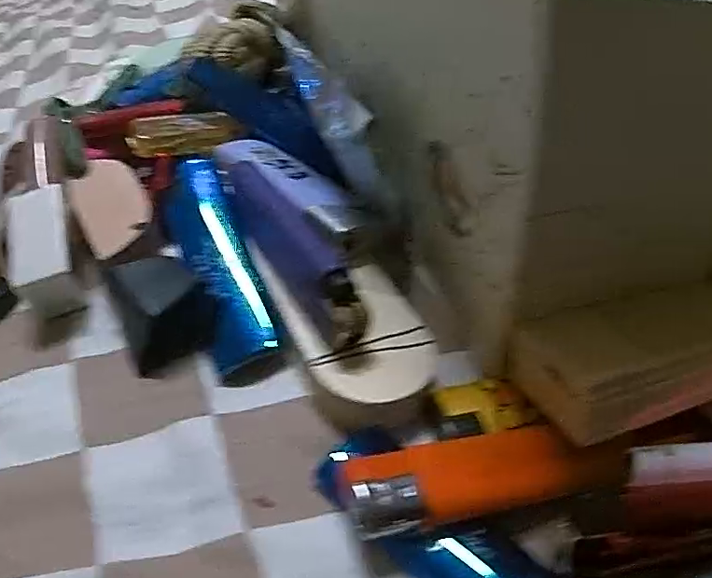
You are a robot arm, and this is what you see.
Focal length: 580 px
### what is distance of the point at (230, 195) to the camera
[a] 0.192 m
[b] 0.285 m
a

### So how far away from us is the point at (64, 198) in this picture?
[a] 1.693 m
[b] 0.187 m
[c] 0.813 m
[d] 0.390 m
b

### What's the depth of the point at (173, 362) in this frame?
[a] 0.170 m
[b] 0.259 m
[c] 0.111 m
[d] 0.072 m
a

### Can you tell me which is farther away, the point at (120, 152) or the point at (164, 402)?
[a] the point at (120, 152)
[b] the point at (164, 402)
a

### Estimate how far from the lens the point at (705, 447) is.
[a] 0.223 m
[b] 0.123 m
b

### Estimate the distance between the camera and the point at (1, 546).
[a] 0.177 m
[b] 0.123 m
b

